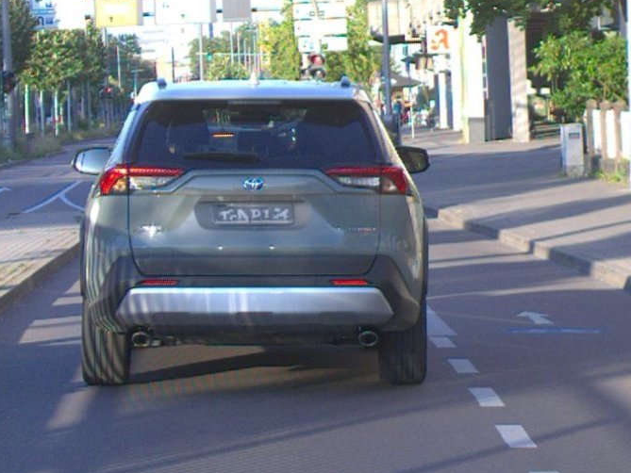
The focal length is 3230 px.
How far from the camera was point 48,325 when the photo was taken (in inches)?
941

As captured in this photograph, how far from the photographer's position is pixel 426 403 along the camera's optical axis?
56.3 feet

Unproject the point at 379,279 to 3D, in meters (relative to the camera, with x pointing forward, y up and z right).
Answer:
(16.30, -0.22, 0.32)

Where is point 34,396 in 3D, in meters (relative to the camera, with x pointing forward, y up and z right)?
(17.70, -0.87, -1.54)

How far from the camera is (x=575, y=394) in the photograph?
17752mm

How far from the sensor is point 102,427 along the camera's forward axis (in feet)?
52.5

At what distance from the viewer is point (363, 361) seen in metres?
16.7

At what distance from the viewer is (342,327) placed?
16158 mm

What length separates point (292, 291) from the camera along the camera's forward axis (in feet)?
53.1

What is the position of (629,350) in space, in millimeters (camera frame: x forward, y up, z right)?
(20889, -731, 2025)

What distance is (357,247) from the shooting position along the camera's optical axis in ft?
52.8

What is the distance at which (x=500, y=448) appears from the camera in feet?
49.2

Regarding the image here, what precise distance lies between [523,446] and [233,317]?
1798 millimetres
